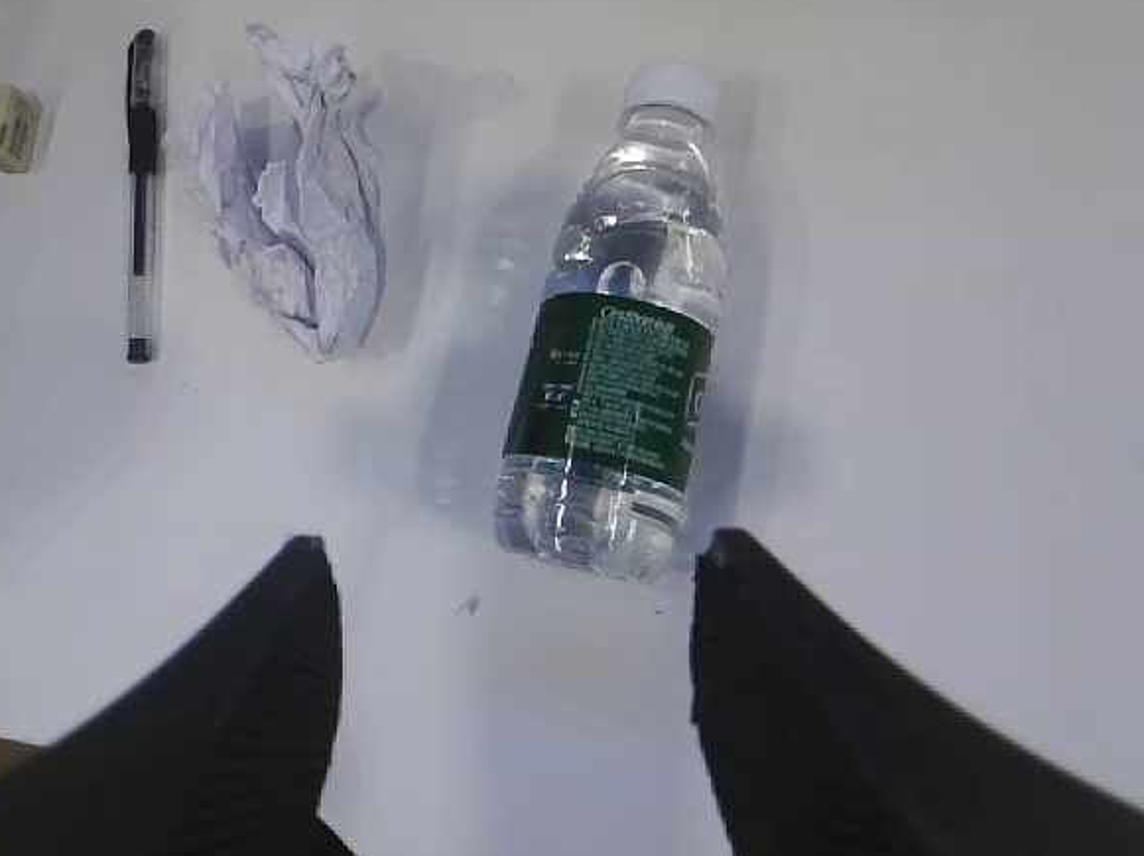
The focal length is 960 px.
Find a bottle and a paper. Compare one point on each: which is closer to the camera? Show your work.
Bottle: at (603, 420), depth: about 29.1 cm
Paper: at (292, 219), depth: about 35.2 cm
Compare the depths: 29.1 < 35.2
Closer: bottle
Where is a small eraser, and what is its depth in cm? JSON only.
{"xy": [8, 128], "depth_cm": 41.4}
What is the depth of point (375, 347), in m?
0.376
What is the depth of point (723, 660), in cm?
10.4
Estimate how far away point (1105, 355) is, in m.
0.326
